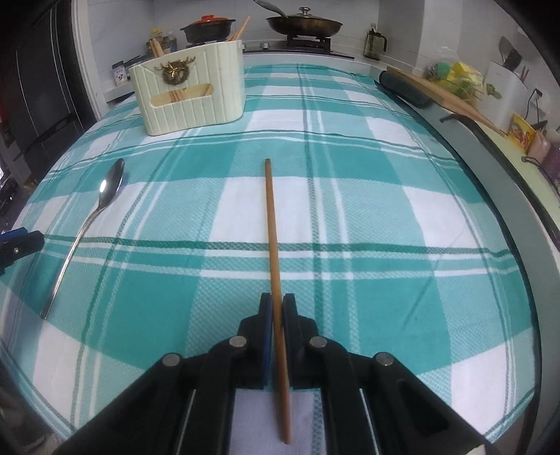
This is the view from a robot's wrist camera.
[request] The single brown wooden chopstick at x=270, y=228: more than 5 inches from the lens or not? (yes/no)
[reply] Yes
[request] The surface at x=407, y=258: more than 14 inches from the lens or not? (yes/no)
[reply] No
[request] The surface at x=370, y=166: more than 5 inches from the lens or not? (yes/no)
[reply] Yes
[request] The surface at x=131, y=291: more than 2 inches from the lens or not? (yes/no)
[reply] Yes
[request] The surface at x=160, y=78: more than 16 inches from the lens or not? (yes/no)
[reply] No
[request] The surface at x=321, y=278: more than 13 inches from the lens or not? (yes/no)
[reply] No
